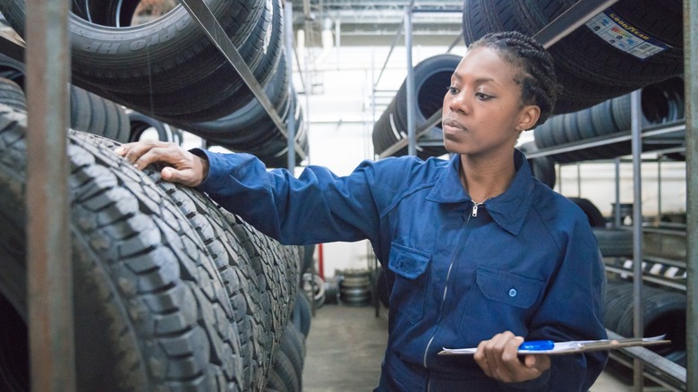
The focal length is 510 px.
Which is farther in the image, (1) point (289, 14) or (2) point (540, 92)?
(1) point (289, 14)

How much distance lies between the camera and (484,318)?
3.50ft

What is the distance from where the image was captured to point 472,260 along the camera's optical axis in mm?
1086

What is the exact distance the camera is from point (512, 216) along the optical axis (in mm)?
1112

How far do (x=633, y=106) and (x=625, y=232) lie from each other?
1.32 m

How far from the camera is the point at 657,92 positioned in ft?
11.8

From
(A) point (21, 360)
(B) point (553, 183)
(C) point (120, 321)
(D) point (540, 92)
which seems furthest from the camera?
(B) point (553, 183)

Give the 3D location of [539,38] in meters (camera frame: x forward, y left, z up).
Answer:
(1.53, -0.57, 0.48)

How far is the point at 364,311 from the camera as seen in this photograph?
5875 millimetres

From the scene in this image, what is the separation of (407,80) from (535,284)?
2467mm

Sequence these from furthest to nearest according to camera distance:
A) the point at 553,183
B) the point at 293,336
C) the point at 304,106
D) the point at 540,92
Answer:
1. the point at 304,106
2. the point at 553,183
3. the point at 293,336
4. the point at 540,92

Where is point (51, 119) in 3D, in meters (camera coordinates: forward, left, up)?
(0.46, 0.27, 0.07)

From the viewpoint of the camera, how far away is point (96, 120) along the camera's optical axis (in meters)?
2.35

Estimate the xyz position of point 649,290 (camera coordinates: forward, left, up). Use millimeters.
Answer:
(3672, -2162, -680)

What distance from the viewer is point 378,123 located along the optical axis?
575 centimetres

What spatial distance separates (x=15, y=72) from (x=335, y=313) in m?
4.22

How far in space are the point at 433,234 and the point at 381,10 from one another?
19.5 feet

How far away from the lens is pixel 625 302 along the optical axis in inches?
138

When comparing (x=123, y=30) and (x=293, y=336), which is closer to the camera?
(x=123, y=30)

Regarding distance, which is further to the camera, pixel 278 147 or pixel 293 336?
pixel 278 147

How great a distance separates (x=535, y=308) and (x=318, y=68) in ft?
21.1

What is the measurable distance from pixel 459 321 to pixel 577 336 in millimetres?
237

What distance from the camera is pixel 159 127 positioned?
3740 millimetres
